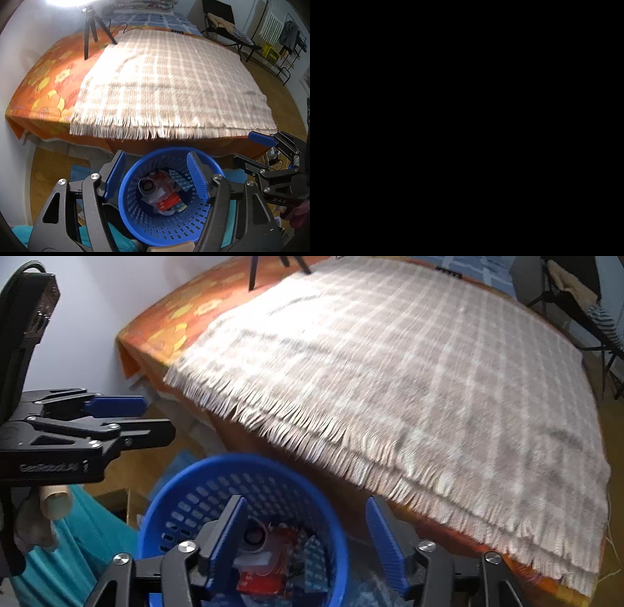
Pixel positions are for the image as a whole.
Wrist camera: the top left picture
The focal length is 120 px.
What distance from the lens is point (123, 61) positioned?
30.4 cm

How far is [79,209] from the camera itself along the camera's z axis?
1.039 ft

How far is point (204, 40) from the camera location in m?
0.470

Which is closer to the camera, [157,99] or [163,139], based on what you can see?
[163,139]

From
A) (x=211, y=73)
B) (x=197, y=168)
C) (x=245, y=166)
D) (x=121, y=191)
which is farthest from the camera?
(x=211, y=73)

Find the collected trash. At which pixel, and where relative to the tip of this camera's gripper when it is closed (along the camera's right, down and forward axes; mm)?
(165, 195), offset (32, 207, 211)

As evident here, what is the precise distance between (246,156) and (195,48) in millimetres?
503

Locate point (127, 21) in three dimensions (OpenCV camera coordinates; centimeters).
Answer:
(-21.1, -76.4, 64.2)

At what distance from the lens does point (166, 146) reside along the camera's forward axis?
0.258 metres

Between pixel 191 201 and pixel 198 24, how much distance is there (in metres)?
2.106

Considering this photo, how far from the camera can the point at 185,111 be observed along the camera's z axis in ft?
0.810

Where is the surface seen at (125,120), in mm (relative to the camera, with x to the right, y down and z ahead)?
(-57, -5, 221)

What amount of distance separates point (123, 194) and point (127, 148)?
5.00 inches

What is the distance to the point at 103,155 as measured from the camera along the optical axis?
46.2cm

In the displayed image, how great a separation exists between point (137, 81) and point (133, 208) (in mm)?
324

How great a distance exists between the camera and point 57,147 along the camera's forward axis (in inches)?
17.83

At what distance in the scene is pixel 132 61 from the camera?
1.008 feet

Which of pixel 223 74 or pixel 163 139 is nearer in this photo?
pixel 163 139

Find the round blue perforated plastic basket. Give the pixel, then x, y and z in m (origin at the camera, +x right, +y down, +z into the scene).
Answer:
(170, 222), at (0.050, 0.325, 0.285)
